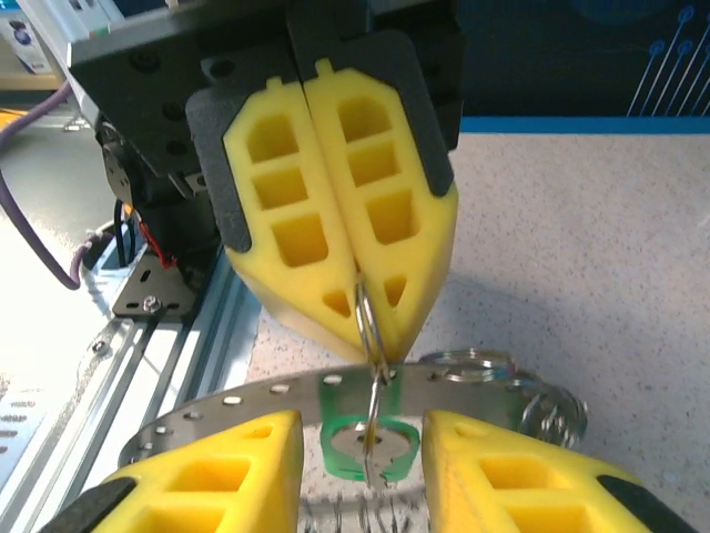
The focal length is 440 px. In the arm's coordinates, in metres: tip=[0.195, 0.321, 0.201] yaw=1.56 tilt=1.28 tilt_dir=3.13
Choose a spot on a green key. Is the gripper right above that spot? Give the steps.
Green key: at (335, 445)
Spot straight below the gripper: (363, 433)
Offset right in the picture: about -0.006 m
Offset up in the picture: about 0.002 m
Picture right, in the arm's axes = (cos(yaw), sin(yaw)) = (cos(1.56), sin(1.56)) = (0.011, 1.000)
Picture up, in the arm's axes = (-sin(yaw), cos(yaw)) = (-1.000, 0.011)
Move = offset right * picture right + offset up * picture up = -0.006 * (0.011, 1.000) + 0.002 * (-1.000, 0.011) = (-0.002, -0.006) m
Target = tip + move = (0.195, 0.321) + (-0.002, -0.006) = (0.193, 0.315) m
Distance to move = sqrt((-0.002)^2 + (-0.006)^2) = 0.006 m
Lined up (within 0.02 m)? 0.006 < 0.02, so yes
